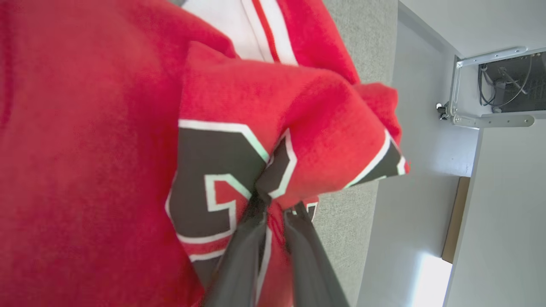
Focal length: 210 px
Relative to point (378,47), point (394,187) is further back by 53.3 centimetres.
The z-distance from the camera to point (495,55) is 71.0 centimetres.
The camera depth at point (373,28) is 17.5 centimetres.
The distance between the camera and point (415,124) comes out to 72.7 centimetres.
Point (408,31) appears at a camera distance of 66.9 centimetres.
The distance separating point (378,47) and point (415,124) is roughly 68.2 centimetres.
